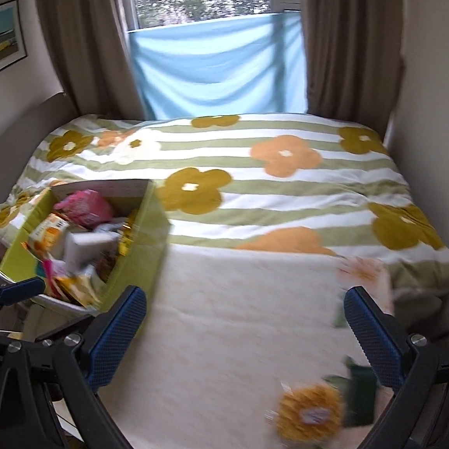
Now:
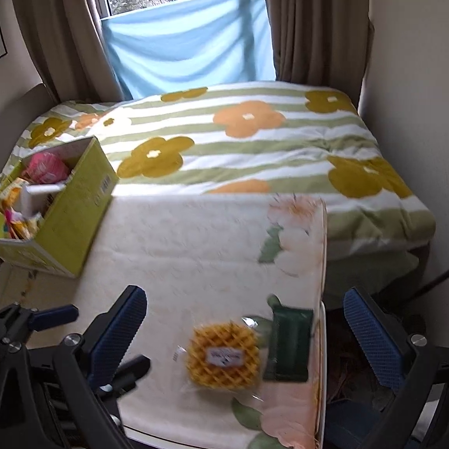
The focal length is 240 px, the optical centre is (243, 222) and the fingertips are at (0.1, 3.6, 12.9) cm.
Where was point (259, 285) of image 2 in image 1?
[336, 348]
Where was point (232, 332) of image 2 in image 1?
[321, 394]
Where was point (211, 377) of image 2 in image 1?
[302, 433]
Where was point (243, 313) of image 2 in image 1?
[324, 374]
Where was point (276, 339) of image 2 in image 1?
[355, 394]
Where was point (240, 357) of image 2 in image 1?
[330, 415]
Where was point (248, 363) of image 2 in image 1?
[333, 417]
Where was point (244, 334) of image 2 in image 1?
[330, 393]
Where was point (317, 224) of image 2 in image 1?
[382, 288]
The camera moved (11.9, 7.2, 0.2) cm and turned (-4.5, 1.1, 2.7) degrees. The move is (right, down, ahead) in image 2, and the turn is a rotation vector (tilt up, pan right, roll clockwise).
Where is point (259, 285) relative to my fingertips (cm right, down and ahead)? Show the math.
Match in image 1: (336, 348)
Lens distortion: too large to triangulate
Depth: about 31.6 cm
Right of the camera: about 2.2 cm
Down from the camera: about 8.5 cm
From the fingertips = (right, down, depth) - fingertips = (2.2, 8.5, 31.6) - (0.1, 3.6, 12.9) = (2.1, 4.9, 18.7) cm
Between the fingers? no
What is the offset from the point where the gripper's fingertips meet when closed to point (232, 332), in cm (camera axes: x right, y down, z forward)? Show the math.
Match in image 1: (321, 394)
Lens distortion: too large to triangulate
Depth: about 25.5 cm
Right of the camera: about -1.2 cm
Down from the camera: about 12.7 cm
From the fingertips = (right, down, depth) - fingertips = (-1.2, 12.7, 25.5) - (0.1, 3.6, 12.9) = (-1.3, 9.1, 12.6) cm
Between the fingers? no
